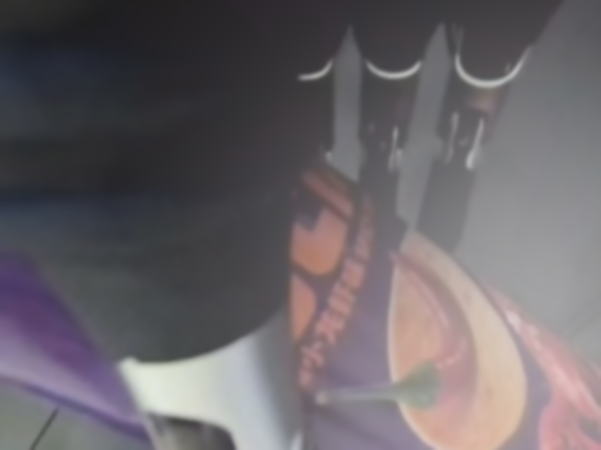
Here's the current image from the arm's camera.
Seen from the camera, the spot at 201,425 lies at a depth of 7 centimetres.
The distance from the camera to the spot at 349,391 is 8 centimetres.
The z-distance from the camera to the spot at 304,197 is 9 centimetres.
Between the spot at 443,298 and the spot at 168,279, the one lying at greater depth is the spot at 443,298.
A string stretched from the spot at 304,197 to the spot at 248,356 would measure 3 centimetres.
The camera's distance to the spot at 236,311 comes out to 6 centimetres.
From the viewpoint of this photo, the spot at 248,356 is 6 centimetres away.
